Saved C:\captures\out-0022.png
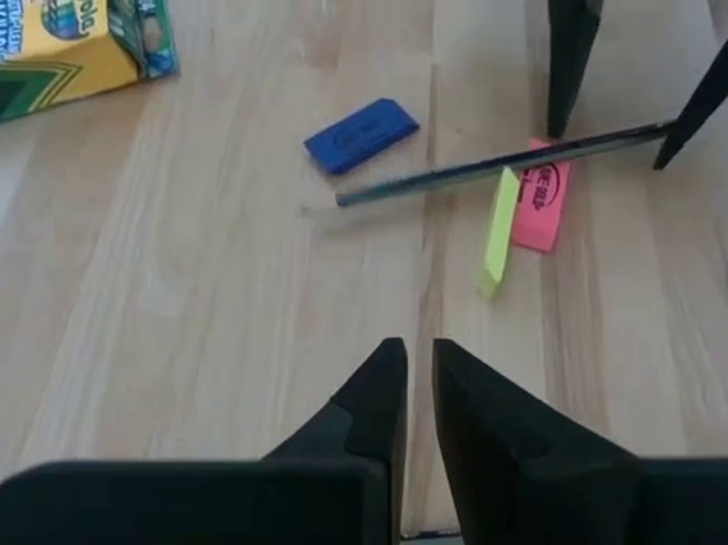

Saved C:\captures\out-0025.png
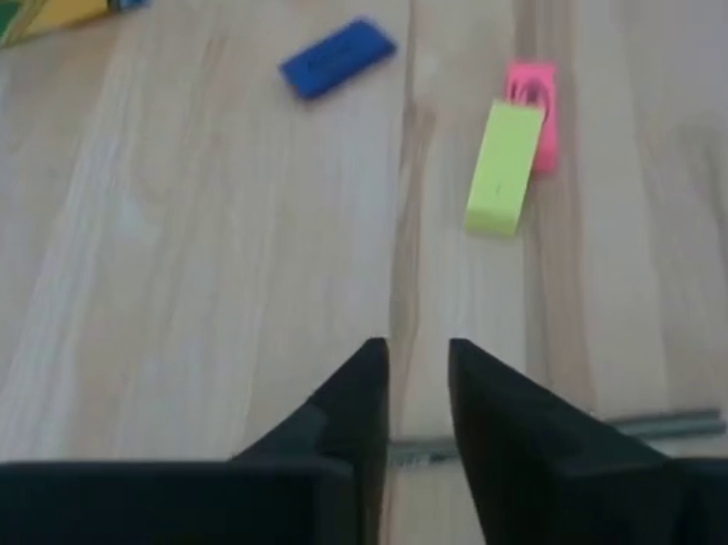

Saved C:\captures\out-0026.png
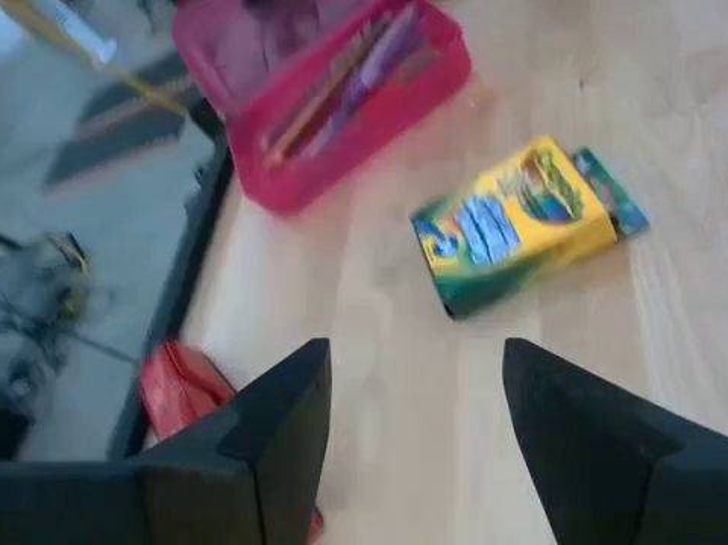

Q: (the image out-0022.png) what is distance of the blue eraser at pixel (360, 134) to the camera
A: 0.21 meters
